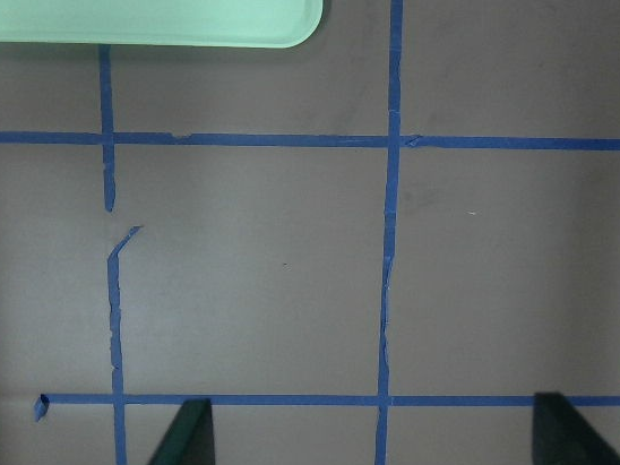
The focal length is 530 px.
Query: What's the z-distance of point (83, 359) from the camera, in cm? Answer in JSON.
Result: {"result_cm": 48.7}
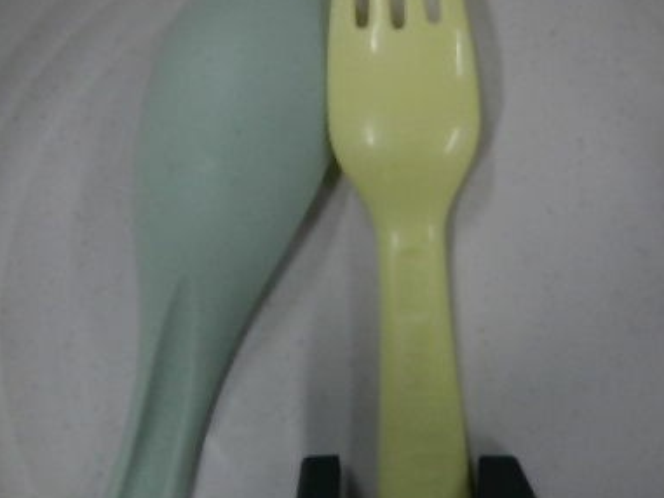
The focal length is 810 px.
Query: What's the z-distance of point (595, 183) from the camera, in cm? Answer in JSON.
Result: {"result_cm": 14.8}
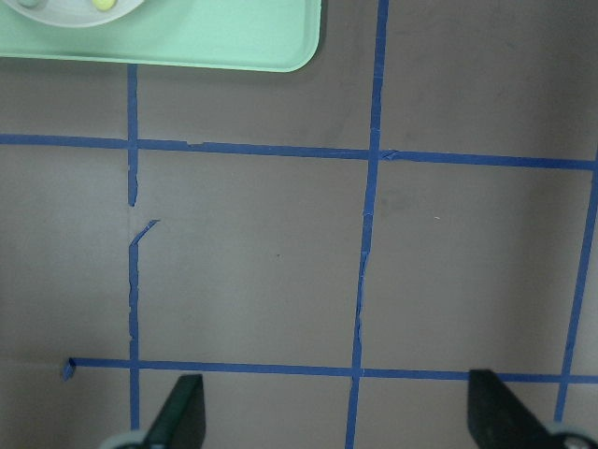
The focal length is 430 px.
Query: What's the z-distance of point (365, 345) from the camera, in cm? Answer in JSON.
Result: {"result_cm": 47.7}
